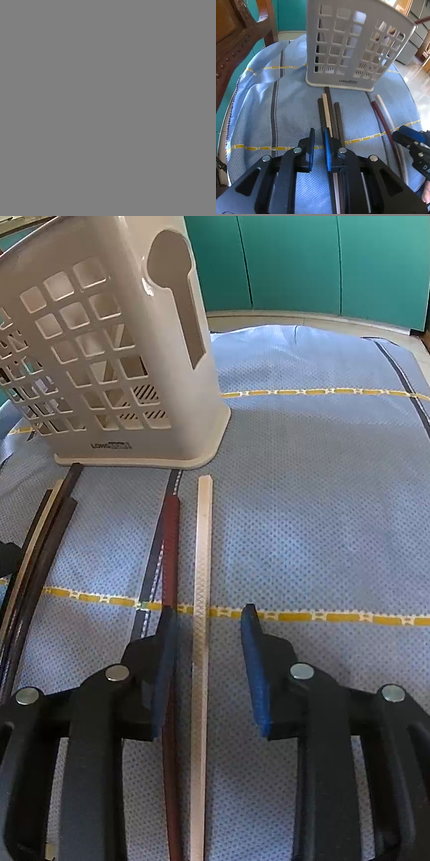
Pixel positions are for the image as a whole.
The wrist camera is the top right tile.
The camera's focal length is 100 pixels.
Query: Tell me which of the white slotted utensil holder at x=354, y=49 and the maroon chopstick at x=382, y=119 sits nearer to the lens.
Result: The white slotted utensil holder.
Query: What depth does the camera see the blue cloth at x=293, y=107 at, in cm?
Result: 13.8cm.
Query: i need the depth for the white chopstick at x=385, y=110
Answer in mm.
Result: 163mm.
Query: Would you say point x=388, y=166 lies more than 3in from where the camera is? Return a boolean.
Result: True
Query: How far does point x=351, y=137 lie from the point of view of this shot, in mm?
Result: 134mm.
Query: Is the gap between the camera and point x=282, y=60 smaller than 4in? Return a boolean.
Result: False
